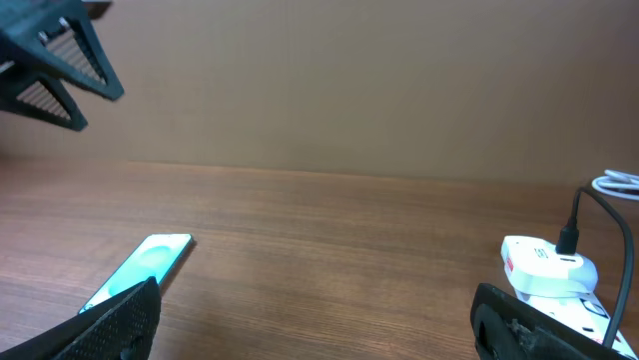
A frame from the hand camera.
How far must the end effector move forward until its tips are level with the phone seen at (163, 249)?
0.273 m
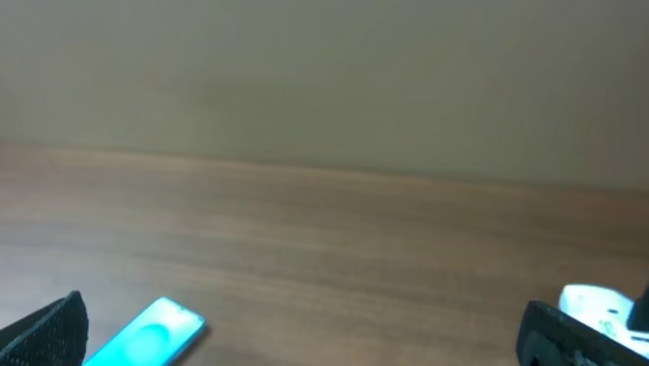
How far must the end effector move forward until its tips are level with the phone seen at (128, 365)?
0.210 m
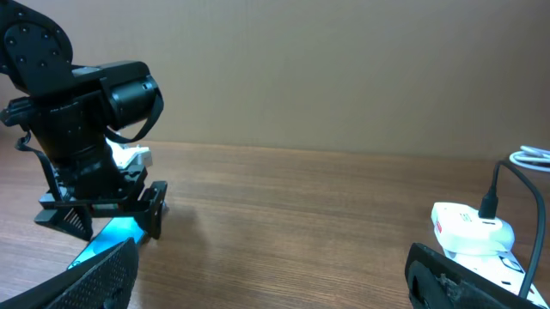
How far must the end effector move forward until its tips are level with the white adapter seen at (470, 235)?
0.159 m
